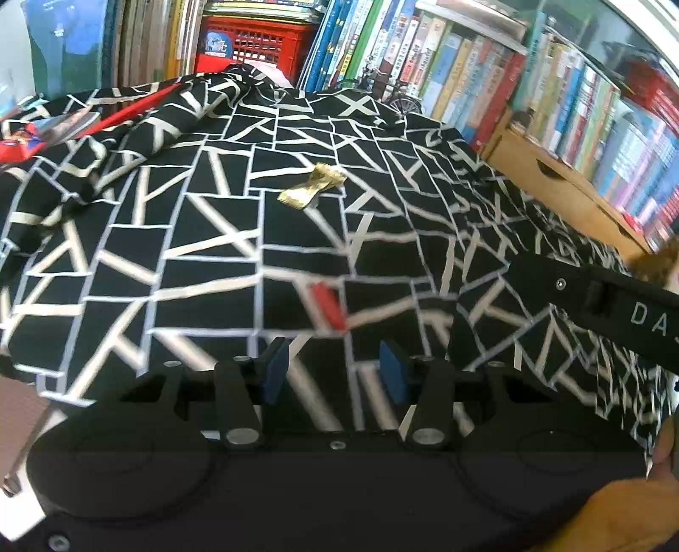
How far does the point at x=281, y=206 sit from the point at x=91, y=378 in millimeters? Answer: My estimate is 241 mm.
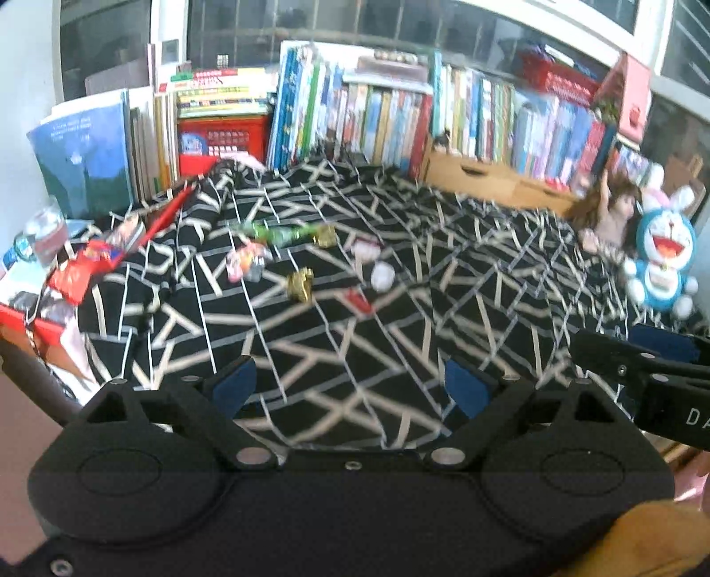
How far does the point at x=186, y=369 sit from the point at x=399, y=134 in millimeters? Answer: My estimate is 674 mm.
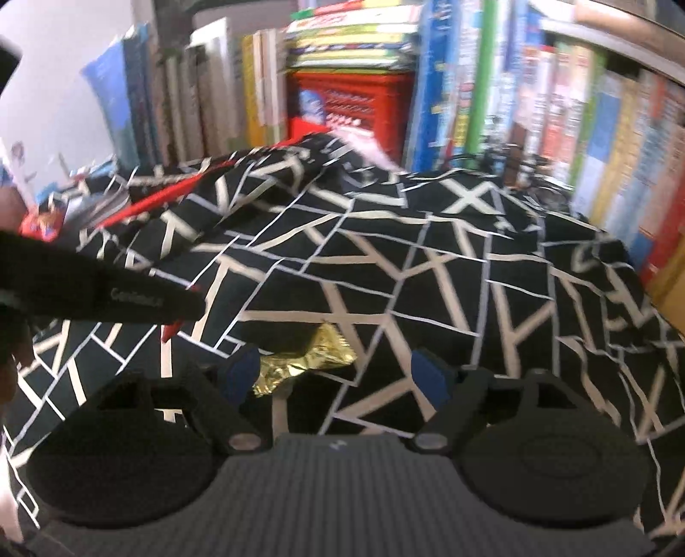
How far does the point at x=580, y=168 sit from the point at x=437, y=176 in millimeters? Answer: My estimate is 177 mm.
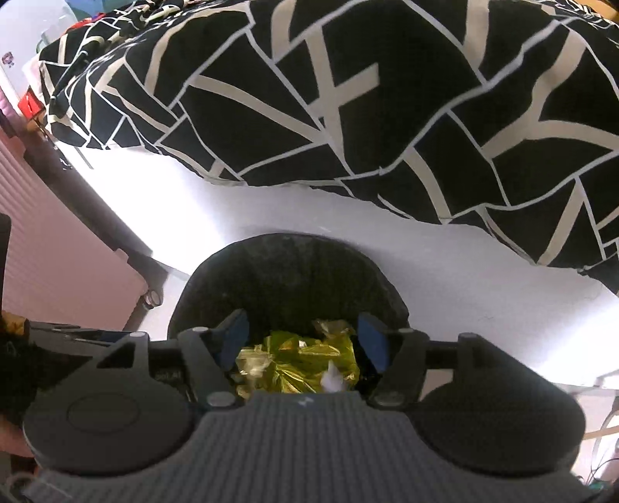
How far does the point at x=529, y=154 sit from the point at x=247, y=50 in millimeters? Answer: My estimate is 155 mm.
